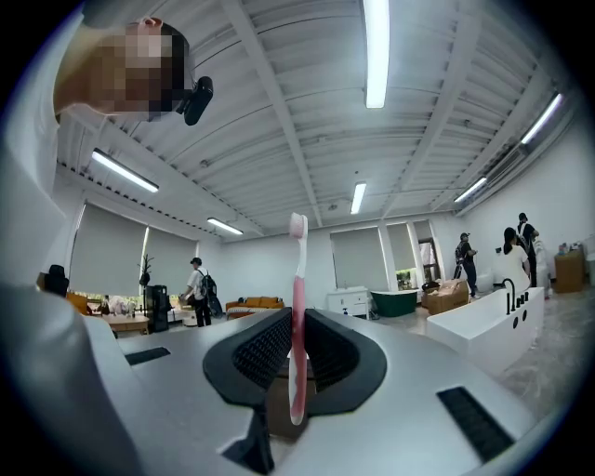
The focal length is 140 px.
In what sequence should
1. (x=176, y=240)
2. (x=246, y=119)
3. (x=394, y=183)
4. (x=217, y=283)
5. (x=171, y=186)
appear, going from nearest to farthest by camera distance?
(x=246, y=119) → (x=171, y=186) → (x=394, y=183) → (x=176, y=240) → (x=217, y=283)

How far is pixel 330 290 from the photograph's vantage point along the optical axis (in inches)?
154.90

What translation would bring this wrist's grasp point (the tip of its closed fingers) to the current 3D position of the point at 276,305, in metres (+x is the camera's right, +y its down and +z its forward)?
(-0.612, 1.819, 3.675)

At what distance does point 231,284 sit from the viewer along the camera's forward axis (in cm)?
461.4

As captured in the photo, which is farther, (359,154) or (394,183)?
(394,183)

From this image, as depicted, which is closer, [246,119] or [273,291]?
[246,119]

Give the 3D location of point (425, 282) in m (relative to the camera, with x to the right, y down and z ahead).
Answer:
(3.790, 1.251, 3.232)

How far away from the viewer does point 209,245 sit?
14.661ft

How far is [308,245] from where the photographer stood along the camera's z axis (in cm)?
441.1

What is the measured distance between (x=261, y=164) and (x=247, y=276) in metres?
3.732

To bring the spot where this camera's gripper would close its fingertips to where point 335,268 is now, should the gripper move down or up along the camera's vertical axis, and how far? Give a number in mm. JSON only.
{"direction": "down", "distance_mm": 791}

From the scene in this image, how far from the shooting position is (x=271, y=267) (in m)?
4.443

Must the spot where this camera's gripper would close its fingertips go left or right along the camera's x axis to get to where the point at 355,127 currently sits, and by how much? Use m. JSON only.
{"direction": "right", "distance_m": 0.732}

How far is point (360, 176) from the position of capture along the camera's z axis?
2.335 metres

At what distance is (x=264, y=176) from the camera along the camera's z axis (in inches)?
87.25

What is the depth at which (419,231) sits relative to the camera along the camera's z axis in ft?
11.877

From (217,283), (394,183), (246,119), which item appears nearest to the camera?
(246,119)

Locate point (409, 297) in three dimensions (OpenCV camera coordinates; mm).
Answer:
(2708, 1406, 2736)

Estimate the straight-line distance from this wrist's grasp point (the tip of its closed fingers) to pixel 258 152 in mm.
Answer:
2122

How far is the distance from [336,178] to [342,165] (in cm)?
33.9

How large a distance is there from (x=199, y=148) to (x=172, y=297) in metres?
3.835

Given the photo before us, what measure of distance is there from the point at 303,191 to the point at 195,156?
197.3cm

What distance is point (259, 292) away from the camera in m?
4.323

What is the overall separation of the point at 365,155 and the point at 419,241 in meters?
3.529

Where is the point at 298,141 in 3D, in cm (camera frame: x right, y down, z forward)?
(1.0, -130.2, 162.7)

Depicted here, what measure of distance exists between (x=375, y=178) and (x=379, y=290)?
3050 mm
